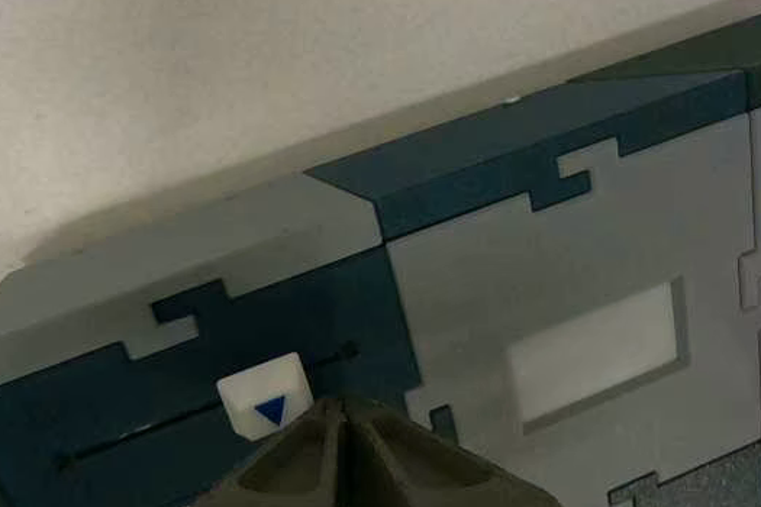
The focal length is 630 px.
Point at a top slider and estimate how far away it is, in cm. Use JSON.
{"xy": [265, 399], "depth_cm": 14.3}
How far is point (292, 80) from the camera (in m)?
0.210
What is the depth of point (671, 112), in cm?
15.0
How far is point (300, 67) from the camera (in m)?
0.210
